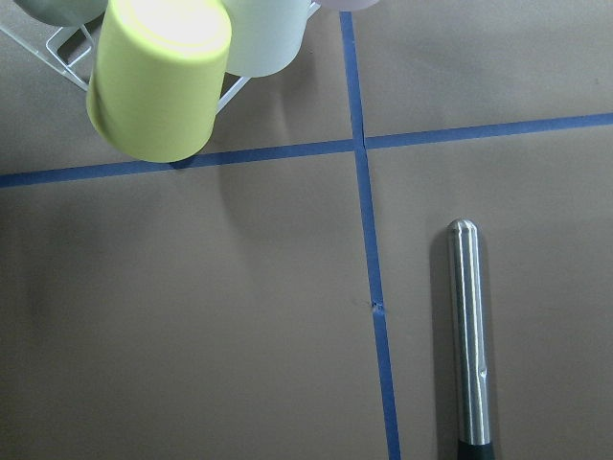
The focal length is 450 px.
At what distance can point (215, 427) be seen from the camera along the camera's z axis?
357 mm

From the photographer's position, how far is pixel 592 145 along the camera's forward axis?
37.0 cm

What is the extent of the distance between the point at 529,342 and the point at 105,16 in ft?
1.218

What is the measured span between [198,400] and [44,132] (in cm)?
24.7

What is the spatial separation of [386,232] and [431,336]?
0.093 m

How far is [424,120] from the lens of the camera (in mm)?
365

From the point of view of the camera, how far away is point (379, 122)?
36.4 cm

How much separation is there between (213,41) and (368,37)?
19.1cm

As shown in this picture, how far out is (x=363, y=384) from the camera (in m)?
0.361

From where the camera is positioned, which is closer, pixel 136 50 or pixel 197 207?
pixel 136 50

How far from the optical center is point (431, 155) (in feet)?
1.198

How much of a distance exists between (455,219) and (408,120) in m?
0.090

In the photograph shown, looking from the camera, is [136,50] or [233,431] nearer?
[136,50]

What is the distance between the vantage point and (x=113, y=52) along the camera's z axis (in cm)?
21.0

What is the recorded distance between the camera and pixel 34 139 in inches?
13.96

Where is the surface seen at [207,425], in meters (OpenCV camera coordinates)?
(-0.080, 0.154, 0.356)

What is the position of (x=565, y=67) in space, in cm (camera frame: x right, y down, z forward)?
(21.6, -13.8, 37.0)

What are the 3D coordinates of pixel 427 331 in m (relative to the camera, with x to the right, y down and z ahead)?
(0.098, 0.080, 0.363)

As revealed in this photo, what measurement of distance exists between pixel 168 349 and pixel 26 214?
156 mm

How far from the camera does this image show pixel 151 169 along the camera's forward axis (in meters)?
0.357
